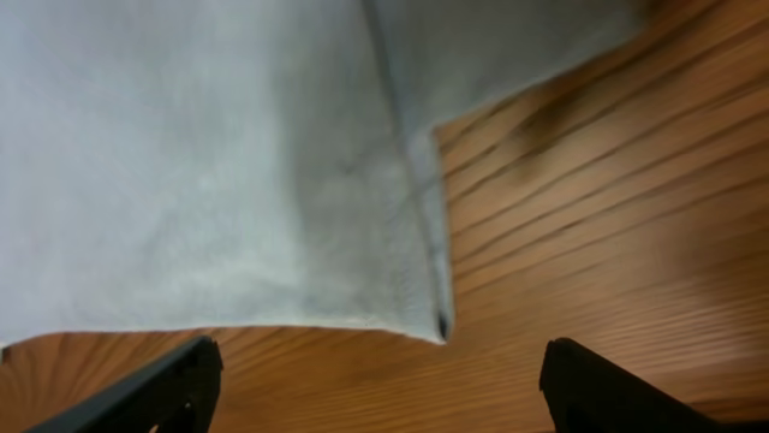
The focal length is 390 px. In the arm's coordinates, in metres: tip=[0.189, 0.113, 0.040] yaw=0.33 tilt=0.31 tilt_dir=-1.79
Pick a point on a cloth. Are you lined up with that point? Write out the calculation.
Cloth: pixel (222, 199)
Where the gripper would land: (405, 224)
Gap right in the picture ~ -0.067 m
Gap up in the picture ~ 0.001 m
Picture right, in the arm's axes = (cos(yaw), sin(yaw)) = (cos(0.33), sin(0.33)) = (0.946, 0.324)
Picture up, in the arm's axes = (-sin(yaw), cos(yaw)) = (-0.324, 0.946)
Move = gap right * picture right + gap up * picture up = -0.067 * (0.946, 0.324) + 0.001 * (-0.324, 0.946) = (-0.064, -0.021) m
Goal = tip + move = (0.189, 0.113) + (-0.064, -0.021) = (0.125, 0.092) m
Length of the move = sqrt((-0.064)**2 + (-0.021)**2) = 0.067 m
Lined up (within 0.02 m)? 0.067 >= 0.02, so no
